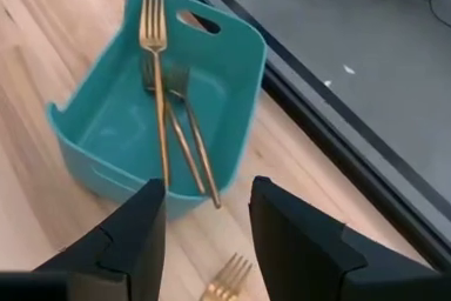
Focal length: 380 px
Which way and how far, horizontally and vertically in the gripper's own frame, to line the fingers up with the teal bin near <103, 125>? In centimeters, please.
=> left 8.0 centimeters / down 7.2 centimeters
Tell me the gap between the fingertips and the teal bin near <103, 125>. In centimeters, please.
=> 27.2 centimeters
